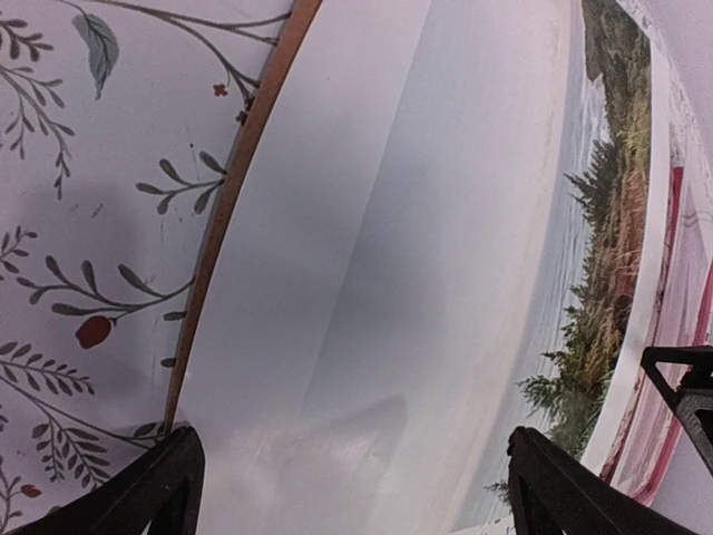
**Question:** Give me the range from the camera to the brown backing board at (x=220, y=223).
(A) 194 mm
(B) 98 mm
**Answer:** (B) 98 mm

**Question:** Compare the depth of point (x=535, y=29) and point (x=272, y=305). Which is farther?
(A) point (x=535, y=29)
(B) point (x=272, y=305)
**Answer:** (A) point (x=535, y=29)

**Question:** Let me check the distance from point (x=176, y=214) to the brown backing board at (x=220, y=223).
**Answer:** 12 mm.

